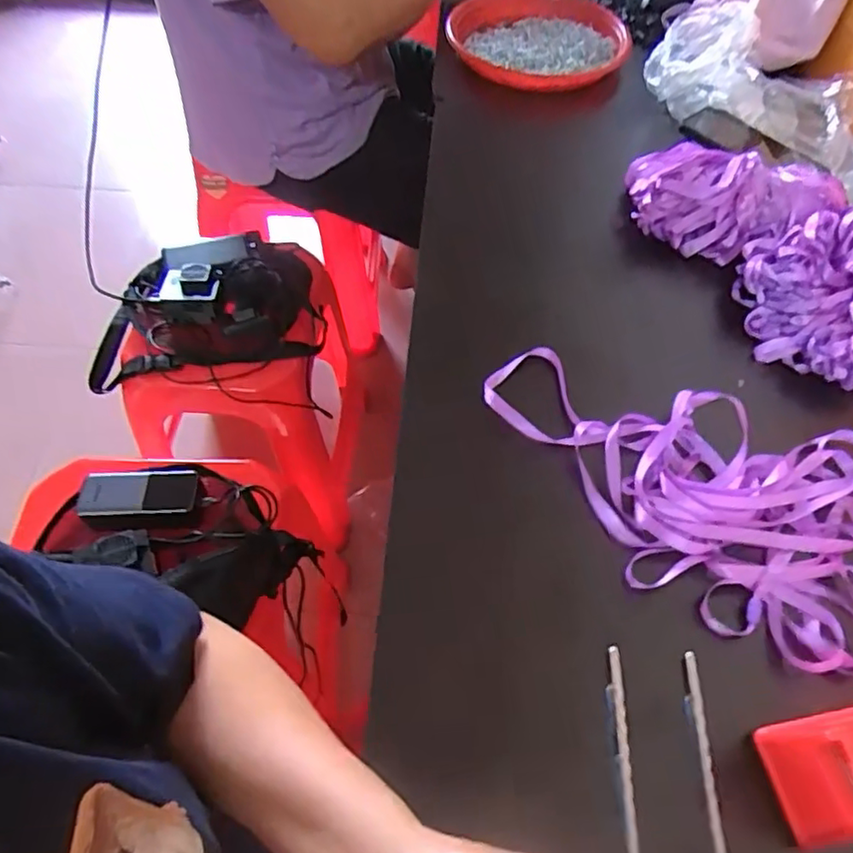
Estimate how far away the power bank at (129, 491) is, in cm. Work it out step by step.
Edges: (78, 495), (197, 491)
Physical size: about 14.0 cm
Size in pixels = sqrt((197 - 78)^2 + (495 - 491)^2) = 119 px
Focal length: about 620 px
Distance from the camera = focal length * physical size / size in pixels = 620 * 14.0 / 119 = 72.9 cm
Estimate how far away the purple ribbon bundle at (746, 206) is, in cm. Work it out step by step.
Edges: (625, 177), (846, 210)
Physical size: about 22.7 cm
Size in pixels = sqrt((846 - 625)^2 + (210 - 177)^2) = 223 px
Distance from the camera = focal length * physical size / size in pixels = 620 * 22.7 / 223 = 63.1 cm
